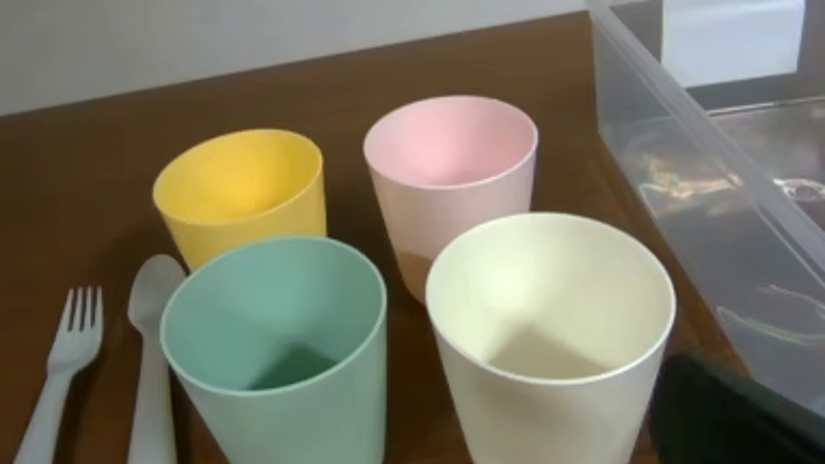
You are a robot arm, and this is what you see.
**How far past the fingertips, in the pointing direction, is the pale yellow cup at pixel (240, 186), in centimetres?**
Estimated 23.6 centimetres.

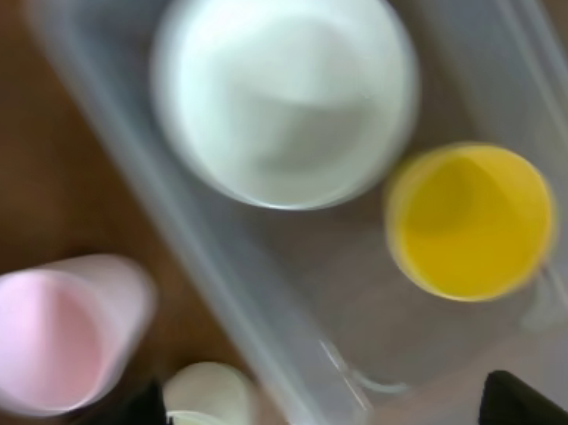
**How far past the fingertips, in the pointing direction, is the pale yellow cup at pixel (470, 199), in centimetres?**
Estimated 12.9 centimetres.

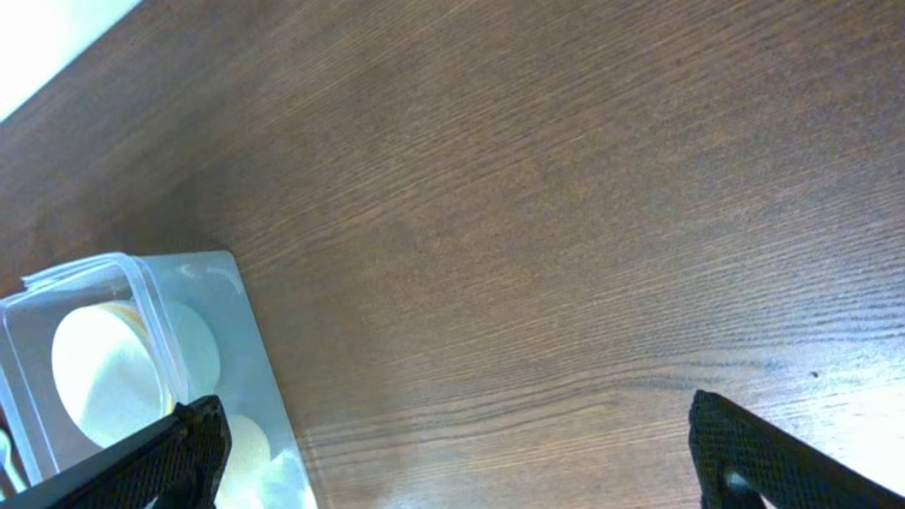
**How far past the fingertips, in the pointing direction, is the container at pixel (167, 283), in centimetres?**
Estimated 20.5 centimetres.

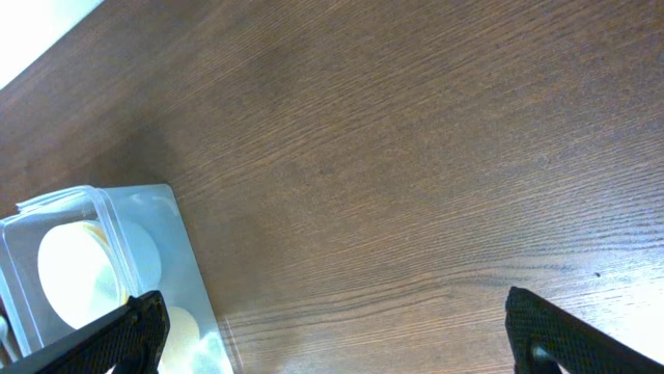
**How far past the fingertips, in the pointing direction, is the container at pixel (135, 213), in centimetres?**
Estimated 21.6 centimetres.

